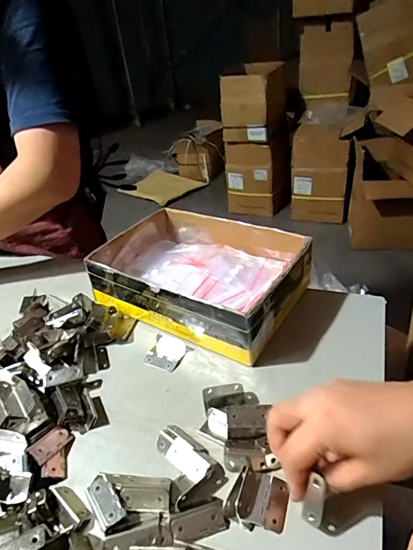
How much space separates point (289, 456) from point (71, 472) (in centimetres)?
20.4

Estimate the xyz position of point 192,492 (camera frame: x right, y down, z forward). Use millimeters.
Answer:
(-12, 181, 333)

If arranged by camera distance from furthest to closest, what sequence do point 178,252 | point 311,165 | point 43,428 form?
point 311,165 > point 178,252 > point 43,428

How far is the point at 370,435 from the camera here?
0.867 ft

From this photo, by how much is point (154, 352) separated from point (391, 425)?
27.6 centimetres

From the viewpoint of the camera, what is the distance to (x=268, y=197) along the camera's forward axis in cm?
224.9

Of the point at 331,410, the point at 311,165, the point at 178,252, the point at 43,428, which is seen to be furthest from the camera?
the point at 311,165

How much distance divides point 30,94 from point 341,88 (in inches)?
76.70

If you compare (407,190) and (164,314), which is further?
(407,190)

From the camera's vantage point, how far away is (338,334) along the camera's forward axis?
0.452 metres

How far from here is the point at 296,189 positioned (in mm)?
2169

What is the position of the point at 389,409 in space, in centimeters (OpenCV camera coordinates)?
(12.4, 9.1, 27.1)

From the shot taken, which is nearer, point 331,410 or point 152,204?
point 331,410

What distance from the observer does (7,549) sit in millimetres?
276

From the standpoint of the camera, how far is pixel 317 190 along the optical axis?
212.2 cm

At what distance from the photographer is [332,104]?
206.7 centimetres

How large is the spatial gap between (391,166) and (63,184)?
5.822 feet

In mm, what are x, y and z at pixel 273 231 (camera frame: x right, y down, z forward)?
(89, -59, 532)

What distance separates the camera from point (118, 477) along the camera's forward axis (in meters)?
0.347

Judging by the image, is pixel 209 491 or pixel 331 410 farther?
pixel 209 491

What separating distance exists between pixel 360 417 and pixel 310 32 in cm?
209.0

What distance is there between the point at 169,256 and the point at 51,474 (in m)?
0.318

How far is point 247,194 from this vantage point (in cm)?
227.9
